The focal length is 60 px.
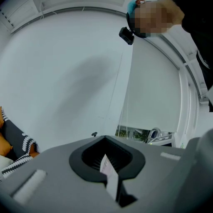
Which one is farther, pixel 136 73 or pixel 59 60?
pixel 136 73

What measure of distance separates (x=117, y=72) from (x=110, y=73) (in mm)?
60

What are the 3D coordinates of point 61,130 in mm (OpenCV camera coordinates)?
(-302, 167, 356)

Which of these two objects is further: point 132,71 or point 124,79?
point 132,71

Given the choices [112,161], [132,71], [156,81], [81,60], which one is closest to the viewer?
[112,161]

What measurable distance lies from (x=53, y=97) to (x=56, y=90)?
5.5 centimetres

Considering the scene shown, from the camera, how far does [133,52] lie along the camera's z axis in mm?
661

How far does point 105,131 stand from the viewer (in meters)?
0.411

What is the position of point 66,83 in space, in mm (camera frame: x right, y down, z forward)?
(-267, -156, 365)

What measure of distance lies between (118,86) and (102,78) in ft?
0.414

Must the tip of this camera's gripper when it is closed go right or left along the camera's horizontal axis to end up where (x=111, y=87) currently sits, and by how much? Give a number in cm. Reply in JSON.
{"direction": "right", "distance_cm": 2.8}

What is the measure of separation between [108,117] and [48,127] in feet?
1.448

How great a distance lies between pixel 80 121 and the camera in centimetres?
38.1

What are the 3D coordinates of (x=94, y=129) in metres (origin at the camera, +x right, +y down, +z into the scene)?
(-0.081, 0.156, 0.396)

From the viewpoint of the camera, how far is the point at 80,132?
1.244 ft

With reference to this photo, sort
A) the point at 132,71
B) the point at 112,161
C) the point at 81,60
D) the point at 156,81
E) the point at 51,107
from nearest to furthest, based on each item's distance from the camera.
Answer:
the point at 112,161, the point at 51,107, the point at 81,60, the point at 132,71, the point at 156,81

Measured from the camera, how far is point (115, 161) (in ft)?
0.239

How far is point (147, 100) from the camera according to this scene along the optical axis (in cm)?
67.7

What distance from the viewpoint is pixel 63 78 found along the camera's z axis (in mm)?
360

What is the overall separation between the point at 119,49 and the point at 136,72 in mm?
342

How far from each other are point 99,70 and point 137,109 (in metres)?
0.548

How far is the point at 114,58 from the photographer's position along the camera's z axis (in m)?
0.429

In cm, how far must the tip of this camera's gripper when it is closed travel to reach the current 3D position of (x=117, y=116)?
32.6

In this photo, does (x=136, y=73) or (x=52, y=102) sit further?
(x=136, y=73)

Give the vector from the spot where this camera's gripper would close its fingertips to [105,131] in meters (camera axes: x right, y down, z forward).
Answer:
(-0.012, 0.121, 0.299)

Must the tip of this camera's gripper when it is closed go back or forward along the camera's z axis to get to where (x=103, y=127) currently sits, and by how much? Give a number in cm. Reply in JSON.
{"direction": "forward", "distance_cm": 29.8}

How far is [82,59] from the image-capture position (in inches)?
15.06
